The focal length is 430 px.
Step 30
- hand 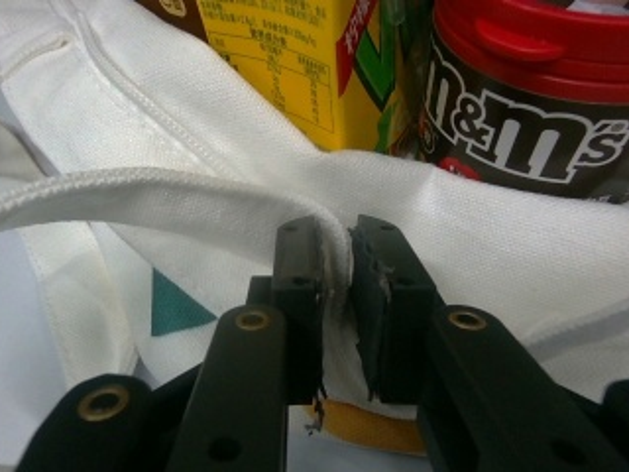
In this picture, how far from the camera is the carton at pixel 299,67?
The carton at pixel 299,67 is at a depth of 10.4cm.
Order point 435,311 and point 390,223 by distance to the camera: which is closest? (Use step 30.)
In the depth comparison of point 435,311 and point 390,223, the closer one is point 435,311.
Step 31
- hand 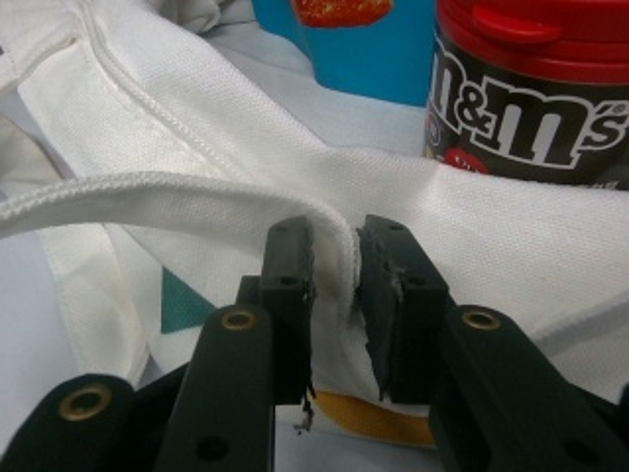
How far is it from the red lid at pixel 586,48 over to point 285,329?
A straight line from the red lid at pixel 586,48 to point 285,329 would be 7.3cm long.
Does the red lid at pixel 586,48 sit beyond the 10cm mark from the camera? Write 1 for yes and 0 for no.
0
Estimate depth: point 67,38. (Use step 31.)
Point 67,38 sits 12.2cm from the camera.
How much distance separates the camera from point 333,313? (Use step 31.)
The z-distance from the camera to point 333,313 is 9.9cm.
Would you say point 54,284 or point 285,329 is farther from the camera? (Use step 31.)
Checking point 54,284 against point 285,329, the farther from the camera turns out to be point 54,284.
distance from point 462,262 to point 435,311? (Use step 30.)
The distance separating point 462,262 and point 435,311 is roughly 2.5cm.
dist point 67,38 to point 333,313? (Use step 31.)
Measured point to point, point 67,38 and point 333,313 are 11.2cm apart.
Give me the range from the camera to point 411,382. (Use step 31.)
Relative to the camera, point 411,382 sits at a depth of 7.8cm.
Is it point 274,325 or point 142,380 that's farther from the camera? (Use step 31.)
Between point 274,325 and point 142,380, the more distant from the lens is point 142,380.
